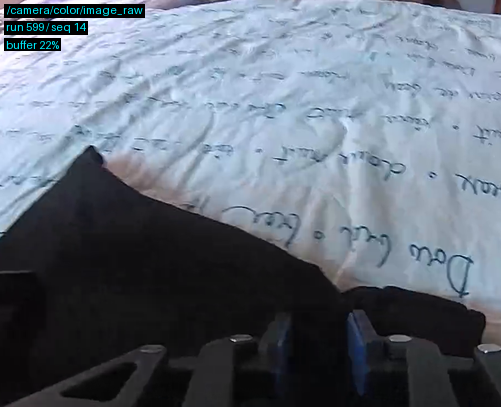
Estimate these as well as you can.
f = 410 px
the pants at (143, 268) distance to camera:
20.1 cm.
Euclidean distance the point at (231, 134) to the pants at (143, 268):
15.5 cm.
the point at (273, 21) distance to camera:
55.6 cm.
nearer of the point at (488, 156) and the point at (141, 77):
The point at (488, 156).
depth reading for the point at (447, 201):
21.9 cm.
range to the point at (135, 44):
57.9 cm.
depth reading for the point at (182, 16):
66.9 cm.
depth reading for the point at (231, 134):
32.3 cm.
